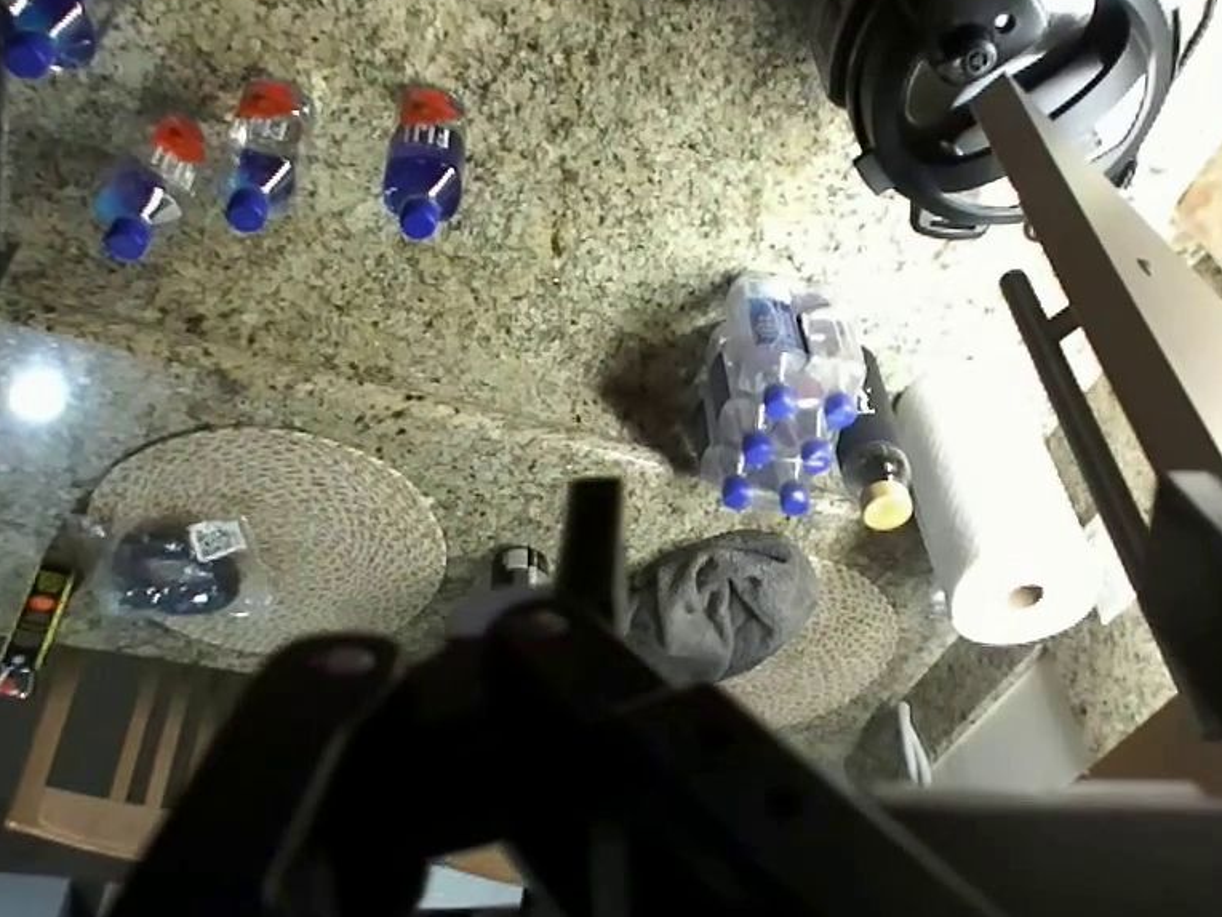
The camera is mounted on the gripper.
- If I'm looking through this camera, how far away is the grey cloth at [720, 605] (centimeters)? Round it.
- 133 cm
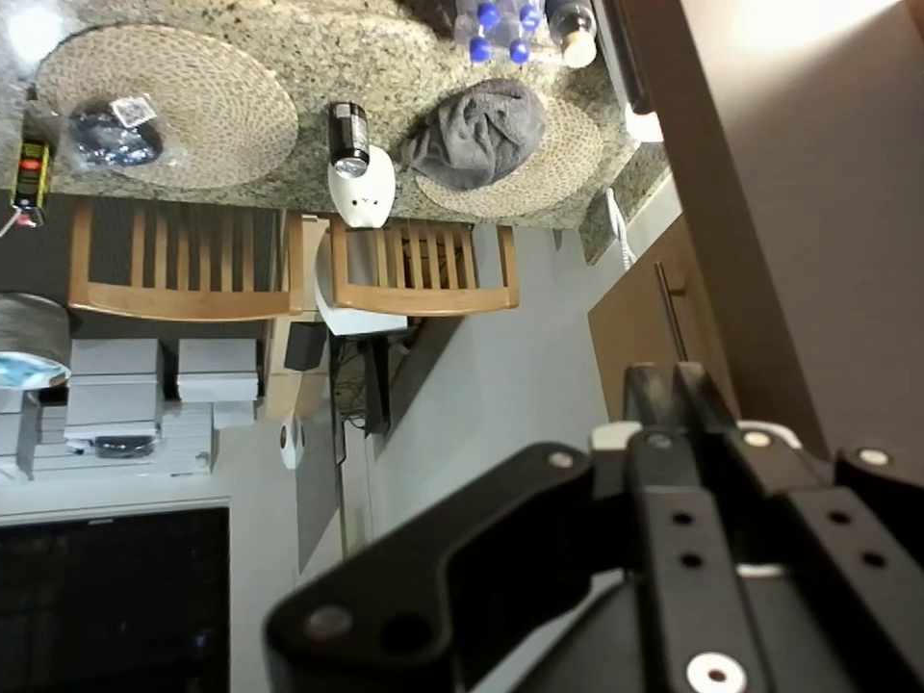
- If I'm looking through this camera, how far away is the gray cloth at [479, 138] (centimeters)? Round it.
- 125 cm
